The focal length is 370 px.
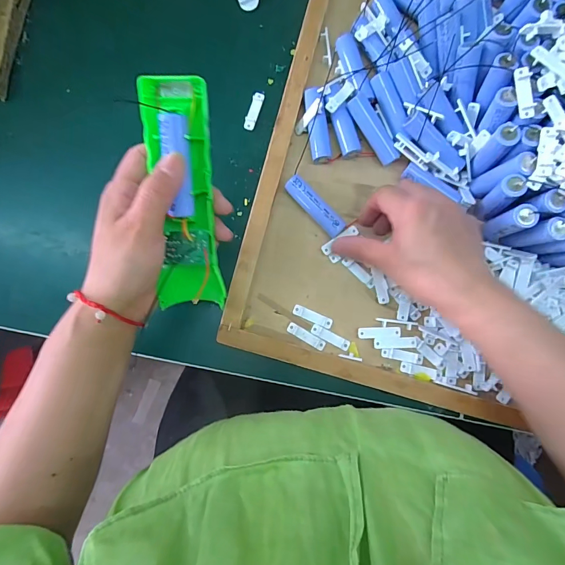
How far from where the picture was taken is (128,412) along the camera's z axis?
1061 mm

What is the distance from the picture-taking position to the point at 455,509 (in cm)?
18.8

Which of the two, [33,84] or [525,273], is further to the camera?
[33,84]

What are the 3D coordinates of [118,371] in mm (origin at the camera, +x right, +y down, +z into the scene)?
(-122, 66, 272)

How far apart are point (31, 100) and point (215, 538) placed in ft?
1.415

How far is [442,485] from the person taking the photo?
20.5 cm

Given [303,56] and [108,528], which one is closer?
[108,528]

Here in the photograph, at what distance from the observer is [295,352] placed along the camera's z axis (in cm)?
32.6

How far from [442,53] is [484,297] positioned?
0.221 m

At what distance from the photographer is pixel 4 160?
371 mm

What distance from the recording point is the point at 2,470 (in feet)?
0.806

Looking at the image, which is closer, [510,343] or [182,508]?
[182,508]

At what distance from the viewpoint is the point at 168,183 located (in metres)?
0.236

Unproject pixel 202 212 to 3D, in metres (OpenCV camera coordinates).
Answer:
(-0.058, -0.051, 0.267)

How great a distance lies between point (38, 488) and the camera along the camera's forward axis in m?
0.248

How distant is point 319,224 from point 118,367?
20.5cm

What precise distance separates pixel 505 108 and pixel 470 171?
59 mm

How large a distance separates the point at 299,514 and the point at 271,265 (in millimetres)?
208

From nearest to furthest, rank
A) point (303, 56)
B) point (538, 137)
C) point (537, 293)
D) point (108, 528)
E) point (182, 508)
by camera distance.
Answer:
point (108, 528)
point (182, 508)
point (538, 137)
point (537, 293)
point (303, 56)

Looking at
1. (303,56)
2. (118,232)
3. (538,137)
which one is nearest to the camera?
(118,232)

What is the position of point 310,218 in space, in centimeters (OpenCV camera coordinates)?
(2.6, -5.9, 33.9)

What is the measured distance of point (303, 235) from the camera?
13.43 inches

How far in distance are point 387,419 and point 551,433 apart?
0.383 ft
